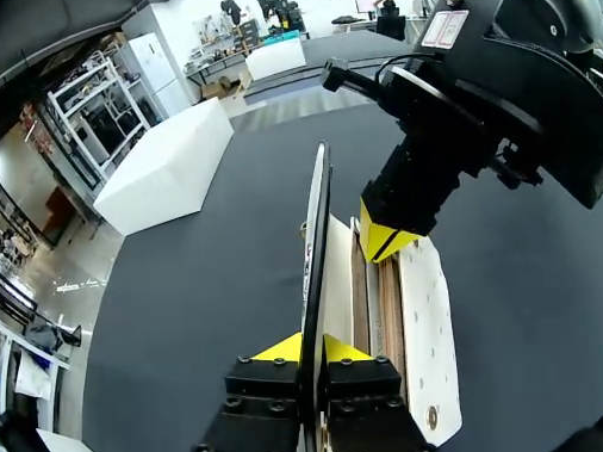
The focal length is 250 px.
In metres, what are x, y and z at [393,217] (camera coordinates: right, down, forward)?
(0.054, -0.006, 0.142)

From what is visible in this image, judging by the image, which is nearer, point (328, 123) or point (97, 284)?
point (328, 123)

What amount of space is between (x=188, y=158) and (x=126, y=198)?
7.34 inches

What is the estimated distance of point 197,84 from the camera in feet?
15.108

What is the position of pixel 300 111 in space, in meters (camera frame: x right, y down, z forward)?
(-0.005, -0.367, 0.750)

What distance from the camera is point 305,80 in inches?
41.02

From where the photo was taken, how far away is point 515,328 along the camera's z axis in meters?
0.212

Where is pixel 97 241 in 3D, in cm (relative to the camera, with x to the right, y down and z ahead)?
(-285.8, 14.0, 266.1)

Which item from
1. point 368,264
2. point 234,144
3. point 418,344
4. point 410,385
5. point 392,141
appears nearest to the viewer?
point 410,385

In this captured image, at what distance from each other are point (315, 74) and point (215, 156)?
0.735m

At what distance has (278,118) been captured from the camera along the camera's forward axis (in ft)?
2.491

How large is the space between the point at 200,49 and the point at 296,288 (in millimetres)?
5906

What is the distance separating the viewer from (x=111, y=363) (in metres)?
0.342

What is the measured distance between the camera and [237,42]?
4077 mm

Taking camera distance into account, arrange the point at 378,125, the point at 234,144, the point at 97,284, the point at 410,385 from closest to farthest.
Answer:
1. the point at 410,385
2. the point at 378,125
3. the point at 234,144
4. the point at 97,284

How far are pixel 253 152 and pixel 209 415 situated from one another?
23.62 inches

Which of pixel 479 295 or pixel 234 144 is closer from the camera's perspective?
pixel 479 295

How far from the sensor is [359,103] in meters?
0.691

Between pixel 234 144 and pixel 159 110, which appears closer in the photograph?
pixel 234 144

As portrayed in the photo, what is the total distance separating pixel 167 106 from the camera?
392.6cm

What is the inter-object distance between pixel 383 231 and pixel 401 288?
0.038 meters

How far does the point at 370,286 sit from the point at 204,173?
0.538m

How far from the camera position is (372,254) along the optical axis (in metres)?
0.161
